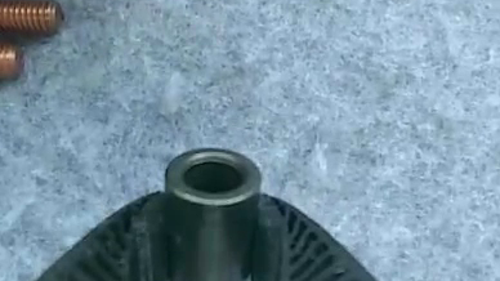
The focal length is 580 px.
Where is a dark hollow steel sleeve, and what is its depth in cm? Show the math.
Location: (223, 206)
Edges: (166, 239), (252, 245)
Apparent size = √((252 - 166)² + (245 - 239)²) = 86 px
Physical size ≈ 1.7 cm
Depth = focal length · physical size / apparent size = 580 · 1.7 / 86 = 11.5 cm
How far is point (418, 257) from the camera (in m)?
0.156
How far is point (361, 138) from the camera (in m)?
0.159
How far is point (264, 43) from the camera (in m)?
0.162
